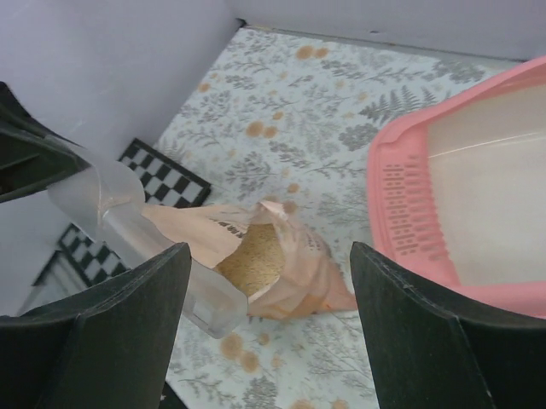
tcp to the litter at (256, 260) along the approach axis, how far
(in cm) 15.6 cm
